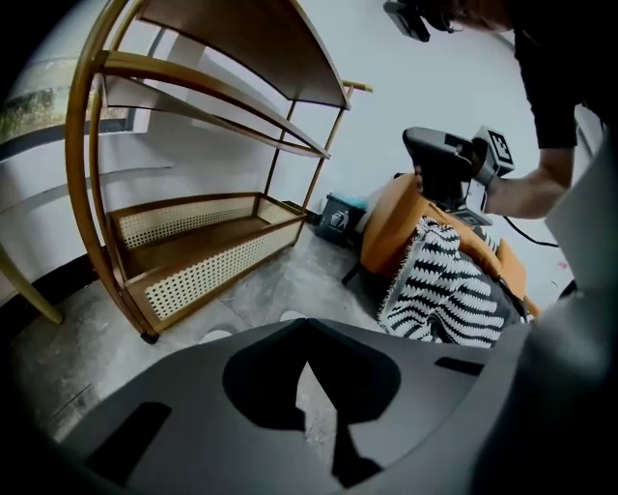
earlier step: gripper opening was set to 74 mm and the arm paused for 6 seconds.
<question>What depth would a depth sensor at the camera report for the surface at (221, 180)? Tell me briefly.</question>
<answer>Roughly 53.3 centimetres.</answer>
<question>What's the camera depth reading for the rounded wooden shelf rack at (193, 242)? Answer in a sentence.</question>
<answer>That's 44.6 centimetres.</answer>
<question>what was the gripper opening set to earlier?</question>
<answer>the gripper opening was set to 74 mm.</answer>
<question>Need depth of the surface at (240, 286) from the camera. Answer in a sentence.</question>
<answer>It's about 44.6 centimetres away.</answer>
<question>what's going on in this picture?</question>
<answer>a gripper camera looks across a room with a wooden shelf unit, an orange chair with a striped blanket on it, and a person on the right holding a dark device.</answer>
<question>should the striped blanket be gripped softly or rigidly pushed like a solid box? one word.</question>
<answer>softly</answer>
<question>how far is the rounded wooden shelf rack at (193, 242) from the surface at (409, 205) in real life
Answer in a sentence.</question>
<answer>It comes to 74.4 centimetres.</answer>
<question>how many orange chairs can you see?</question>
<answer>there's one orange chair.</answer>
